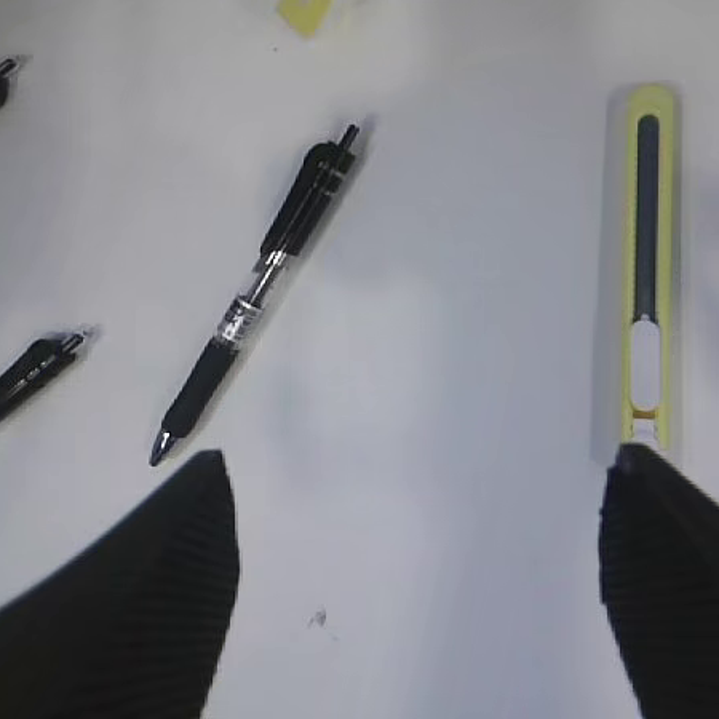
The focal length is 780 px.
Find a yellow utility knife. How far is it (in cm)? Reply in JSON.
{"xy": [652, 111], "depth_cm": 25.1}
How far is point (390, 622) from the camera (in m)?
0.281
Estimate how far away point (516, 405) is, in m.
0.268
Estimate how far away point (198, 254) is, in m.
0.300
